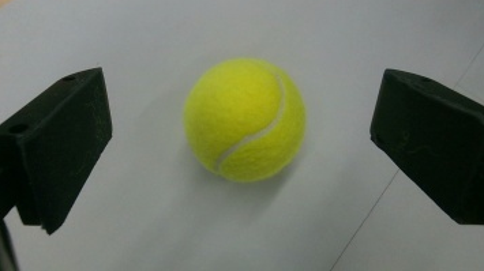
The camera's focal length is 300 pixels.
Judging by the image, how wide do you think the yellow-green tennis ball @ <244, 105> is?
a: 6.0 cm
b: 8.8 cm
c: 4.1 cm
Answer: a
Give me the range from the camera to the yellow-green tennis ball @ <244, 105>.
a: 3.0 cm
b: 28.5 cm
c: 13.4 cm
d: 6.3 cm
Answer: c
